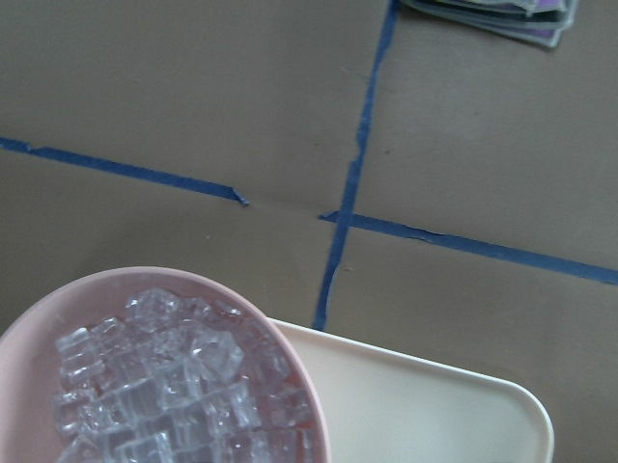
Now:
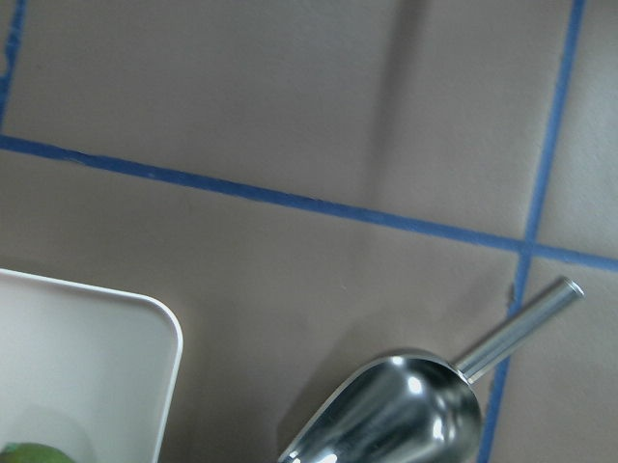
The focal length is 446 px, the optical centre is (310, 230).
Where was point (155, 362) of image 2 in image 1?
out of view
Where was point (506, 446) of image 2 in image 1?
out of view
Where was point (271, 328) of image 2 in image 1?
out of view
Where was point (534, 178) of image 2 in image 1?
out of view
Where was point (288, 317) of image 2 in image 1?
out of view
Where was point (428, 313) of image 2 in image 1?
out of view
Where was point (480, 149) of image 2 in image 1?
out of view
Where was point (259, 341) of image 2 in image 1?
out of view
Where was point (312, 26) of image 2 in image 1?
out of view
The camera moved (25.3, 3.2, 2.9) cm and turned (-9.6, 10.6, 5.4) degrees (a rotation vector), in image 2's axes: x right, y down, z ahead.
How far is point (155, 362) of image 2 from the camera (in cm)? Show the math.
In image 1: out of view, so can't triangulate
Depth: about 31.7 cm
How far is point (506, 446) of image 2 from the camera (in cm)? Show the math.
In image 1: out of view, so can't triangulate
Depth: about 34.2 cm
